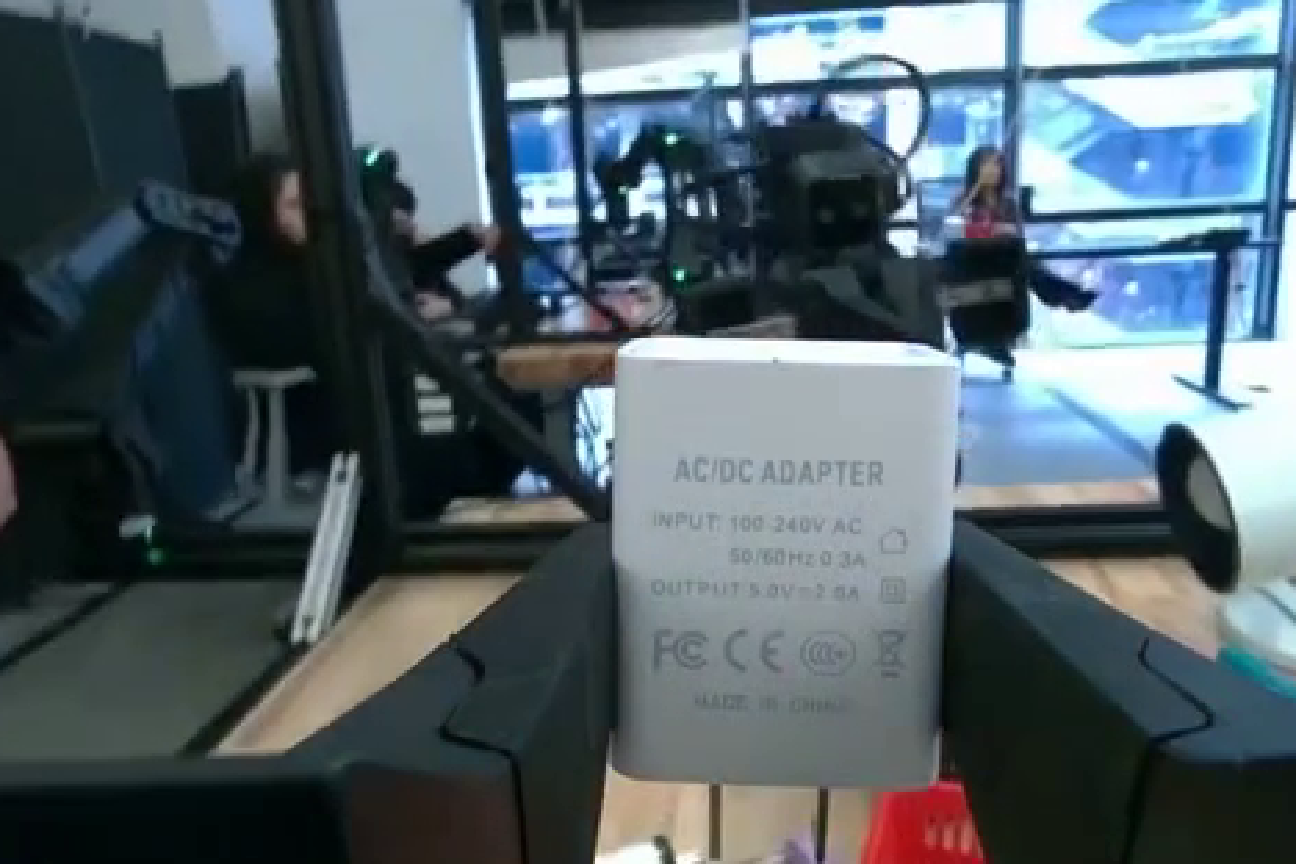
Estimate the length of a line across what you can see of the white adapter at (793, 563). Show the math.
Real span ~ 3.4 cm
Edge pixels: (617, 559), (949, 567)
Span in pixels = sqrt((949 - 617)**2 + (567 - 559)**2) = 332 px
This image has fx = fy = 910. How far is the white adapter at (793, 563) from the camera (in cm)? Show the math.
Distance from the camera = focal length * real span / span in pixels = 910 * 3.4 / 332 = 9.3 cm
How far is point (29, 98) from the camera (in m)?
2.647
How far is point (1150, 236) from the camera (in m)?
4.199
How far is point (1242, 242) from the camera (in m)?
4.162
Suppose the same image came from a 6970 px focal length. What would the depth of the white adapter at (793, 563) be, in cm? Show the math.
Distance from the camera = focal length * real span / span in pixels = 6970 * 3.4 / 332 = 71.4 cm
